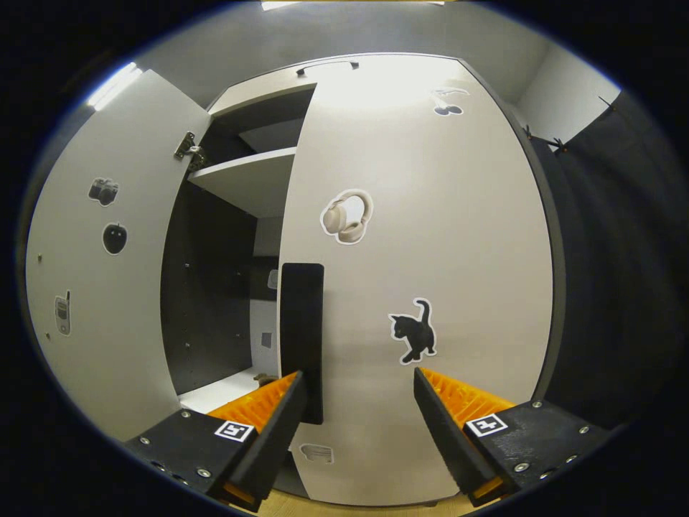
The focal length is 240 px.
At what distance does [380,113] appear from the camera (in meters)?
0.219

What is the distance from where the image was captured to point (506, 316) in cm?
15.5

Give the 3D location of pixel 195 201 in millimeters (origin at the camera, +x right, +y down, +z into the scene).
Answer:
(-312, -136, 393)

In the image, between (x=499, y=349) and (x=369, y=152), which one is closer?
(x=499, y=349)

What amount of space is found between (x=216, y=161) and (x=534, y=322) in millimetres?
630

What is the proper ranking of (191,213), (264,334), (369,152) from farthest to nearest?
(264,334)
(191,213)
(369,152)

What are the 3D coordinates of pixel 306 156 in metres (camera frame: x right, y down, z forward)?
(-0.042, -0.125, 0.226)

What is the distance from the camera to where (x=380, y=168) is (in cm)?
20.4

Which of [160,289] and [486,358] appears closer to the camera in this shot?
[486,358]

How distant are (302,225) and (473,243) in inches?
6.03

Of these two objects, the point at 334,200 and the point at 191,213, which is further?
the point at 191,213

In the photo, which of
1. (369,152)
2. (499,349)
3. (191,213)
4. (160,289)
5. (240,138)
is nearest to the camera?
(499,349)

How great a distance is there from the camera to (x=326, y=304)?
190mm

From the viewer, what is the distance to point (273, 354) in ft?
1.918

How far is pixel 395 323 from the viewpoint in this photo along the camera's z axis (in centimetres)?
17.5

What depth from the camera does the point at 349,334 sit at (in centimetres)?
18.1

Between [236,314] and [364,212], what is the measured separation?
510mm

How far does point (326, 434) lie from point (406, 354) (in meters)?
0.129

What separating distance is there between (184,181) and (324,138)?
0.315 meters

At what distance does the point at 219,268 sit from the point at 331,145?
0.425m

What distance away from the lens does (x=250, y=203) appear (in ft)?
1.734

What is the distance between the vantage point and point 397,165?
0.201 m

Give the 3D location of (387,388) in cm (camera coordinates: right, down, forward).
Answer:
(3.5, 12.5, 16.4)
